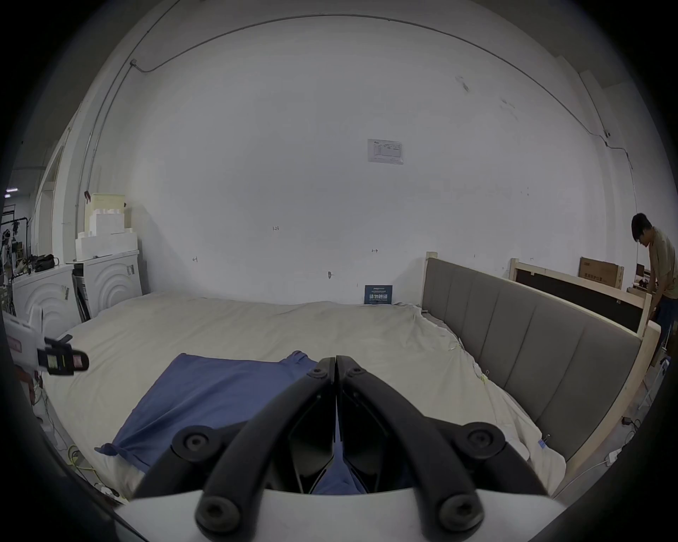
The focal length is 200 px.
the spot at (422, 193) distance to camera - 1.144 m.
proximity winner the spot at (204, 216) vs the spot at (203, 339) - The spot at (203, 339).
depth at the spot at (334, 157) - 1.102 m.
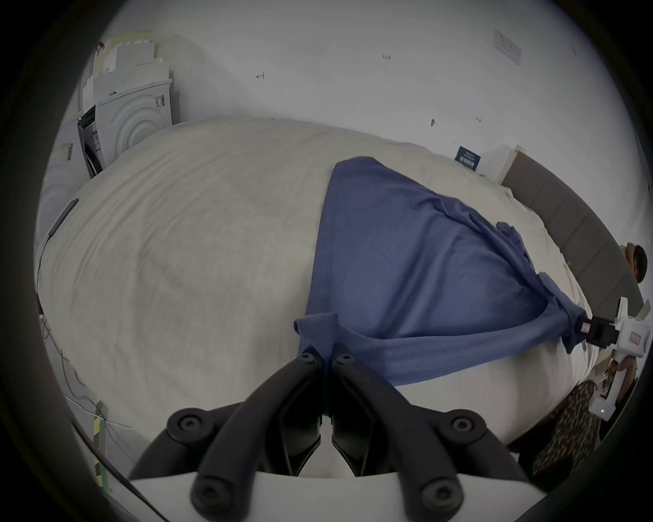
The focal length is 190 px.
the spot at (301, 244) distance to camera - 0.233 m.
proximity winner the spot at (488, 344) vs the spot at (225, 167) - The spot at (488, 344).
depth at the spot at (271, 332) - 0.159 m.
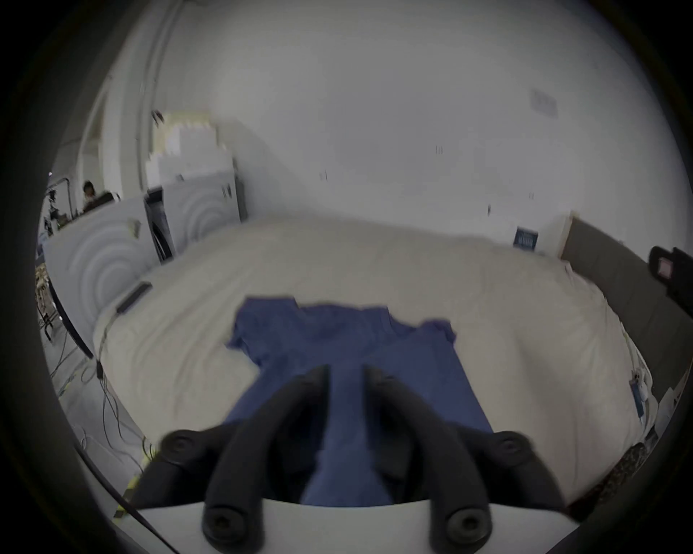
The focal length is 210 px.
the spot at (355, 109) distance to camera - 0.869 m.
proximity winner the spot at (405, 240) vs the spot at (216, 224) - The spot at (405, 240).
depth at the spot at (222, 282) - 0.538 m.
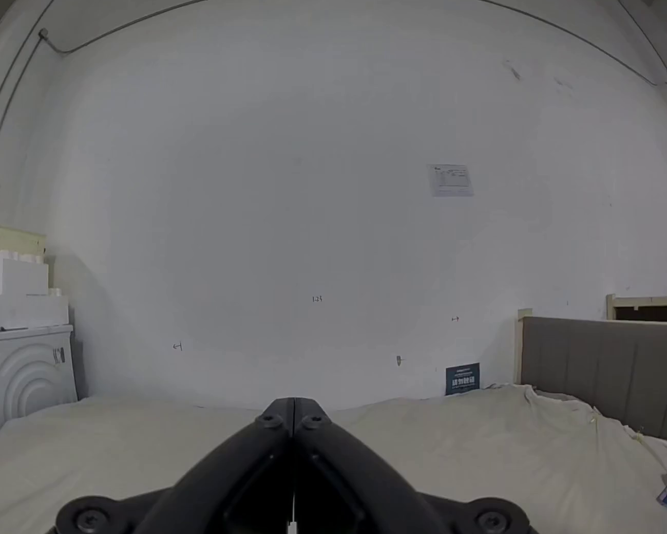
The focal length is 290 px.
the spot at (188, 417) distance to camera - 0.926 m.
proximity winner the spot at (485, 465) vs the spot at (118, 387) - The spot at (485, 465).
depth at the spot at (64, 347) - 0.947 m.
